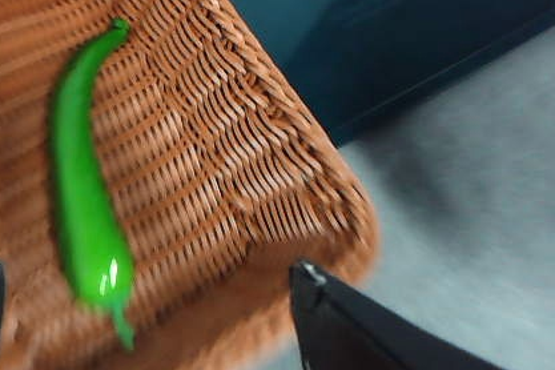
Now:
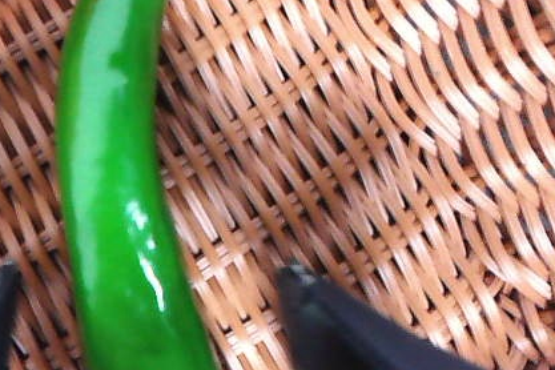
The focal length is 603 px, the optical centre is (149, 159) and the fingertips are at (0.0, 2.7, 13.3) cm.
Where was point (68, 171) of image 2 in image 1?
[57, 148]
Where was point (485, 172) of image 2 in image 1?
[226, 158]
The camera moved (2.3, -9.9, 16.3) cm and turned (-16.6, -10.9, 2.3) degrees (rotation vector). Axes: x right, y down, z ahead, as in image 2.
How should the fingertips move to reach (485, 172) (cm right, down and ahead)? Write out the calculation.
In image 1: (226, 158)
Lens distortion: small
With the camera's turn undone = (226, 158) rotated by (16.6, 10.9, -2.3) degrees = (350, -33)
Parallax in y = -33 − 172 = -205 px
Pixels from centre = -33 − 159 = -192 px
Depth = (focal length × move down − pixels from centre × move ahead) ÷ parallax = (603 × (-9.9) − (-192) × 16.3) ÷ (-205) = (-5969.7 − (-3129.6)) ÷ (-205) = -2840.1 ÷ (-205) = 13.9 cm
Right of the camera = (x − centre x) × depth ÷ focal length = (485 − 149) × 13.9 ÷ 603 = 7.7 cm
Down from the camera = (y − centre y) × depth ÷ focal length = (172 − 159) × 13.9 ÷ 603 = 0.3 cm
From the fingertips = (right, down, depth) − fingertips = (7.7, 0.3, 13.9) − (0.0, 2.7, 13.3) = (7.7, -2.4, 0.6) cm
Would closing now pinch that exact spot? no
